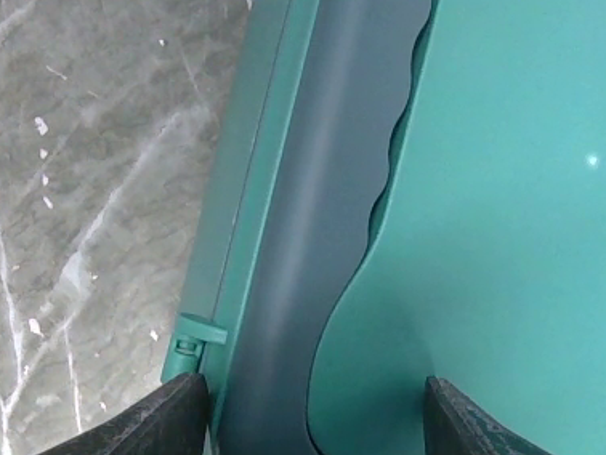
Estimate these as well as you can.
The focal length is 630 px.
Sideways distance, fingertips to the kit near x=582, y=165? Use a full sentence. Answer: The left/right gap between the gripper fingers and the kit near x=582, y=165 measures 59 millimetres to the right.
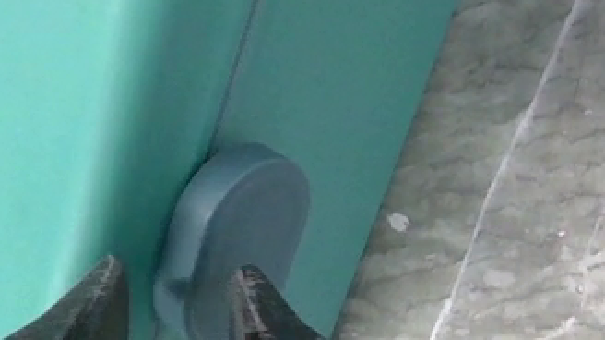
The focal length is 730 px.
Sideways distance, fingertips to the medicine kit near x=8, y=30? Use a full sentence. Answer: The left/right gap between the gripper fingers and the medicine kit near x=8, y=30 measures 39 millimetres to the left.
